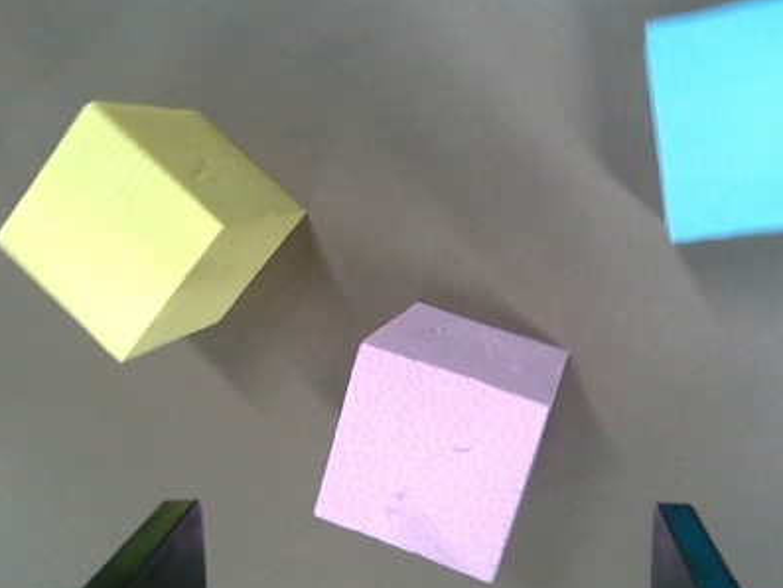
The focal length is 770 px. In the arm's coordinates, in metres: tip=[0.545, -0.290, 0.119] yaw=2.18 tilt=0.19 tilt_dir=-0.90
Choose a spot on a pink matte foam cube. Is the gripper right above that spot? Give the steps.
Pink matte foam cube: at (450, 395)
Spot straight below the gripper: (483, 443)
Offset right in the picture ≈ -0.010 m
Offset up in the picture ≈ 0.014 m
Picture right, in the arm's axes = (cos(yaw), sin(yaw)) = (cos(2.18), sin(2.18)) = (-0.572, 0.820)
Picture up, in the arm's axes = (-sin(yaw), cos(yaw)) = (-0.820, -0.572)
Move = offset right · picture right + offset up · picture up = -0.010 · (-0.572, 0.820) + 0.014 · (-0.820, -0.572) = (-0.006, -0.016) m
Goal = tip + move = (0.545, -0.290) + (-0.006, -0.016) = (0.539, -0.306) m
Length of the move = √((-0.006)² + (-0.016)²) = 0.017 m
Lined up (within 0.02 m)? 0.017 < 0.02, so yes
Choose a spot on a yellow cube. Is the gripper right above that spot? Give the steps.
Yellow cube: at (146, 223)
Spot straight below the gripper: (483, 443)
Offset right in the picture ≈ -0.107 m
Offset up in the picture ≈ 0.066 m
Picture right, in the arm's axes = (cos(yaw), sin(yaw)) = (cos(2.18), sin(2.18)) = (-0.572, 0.820)
Picture up, in the arm's axes = (-sin(yaw), cos(yaw)) = (-0.820, -0.572)
Move = offset right · picture right + offset up · picture up = -0.107 · (-0.572, 0.820) + 0.066 · (-0.820, -0.572) = (0.007, -0.125) m
Goal = tip + move = (0.545, -0.290) + (0.007, -0.125) = (0.552, -0.415) m
Length of the move = √(0.007² + (-0.125)²) = 0.125 m
Lined up (within 0.02 m)? 0.125 ≥ 0.02, so no
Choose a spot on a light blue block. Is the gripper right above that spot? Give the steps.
Light blue block: at (770, 85)
Spot straight below the gripper: (483, 443)
Offset right in the picture ≈ 0.079 m
Offset up in the picture ≈ 0.102 m
Picture right, in the arm's axes = (cos(yaw), sin(yaw)) = (cos(2.18), sin(2.18)) = (-0.572, 0.820)
Picture up, in the arm's axes = (-sin(yaw), cos(yaw)) = (-0.820, -0.572)
Move = offset right · picture right + offset up · picture up = 0.079 · (-0.572, 0.820) + 0.102 · (-0.820, -0.572) = (-0.129, 0.006) m
Goal = tip + move = (0.545, -0.290) + (-0.129, 0.006) = (0.416, -0.284) m
Length of the move = √((-0.129)² + 0.006²) = 0.129 m
Lined up (within 0.02 m)? 0.129 ≥ 0.02, so no
